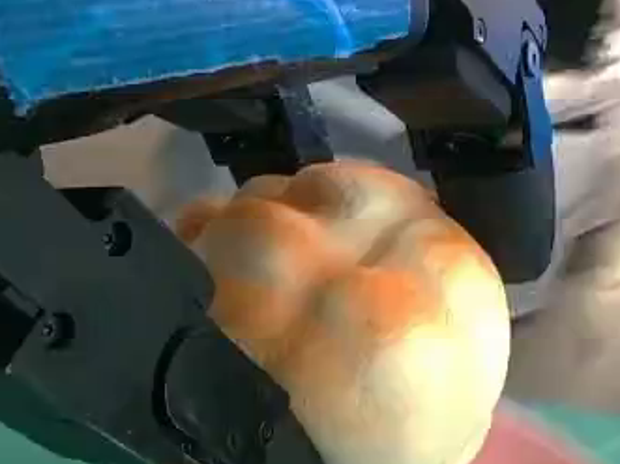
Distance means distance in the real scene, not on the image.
- straight-line distance the spot at <338, 418> to the spot at <19, 455>: 29 centimeters
- the spot at <570, 90> depth (from camera): 172 centimeters
- sensor-to-spot at <338, 418> distance: 13 centimeters
- depth reading for the spot at <339, 139>: 145 centimeters
- farther item, the spot at <377, 143> vs the spot at <19, 455>: the spot at <377, 143>
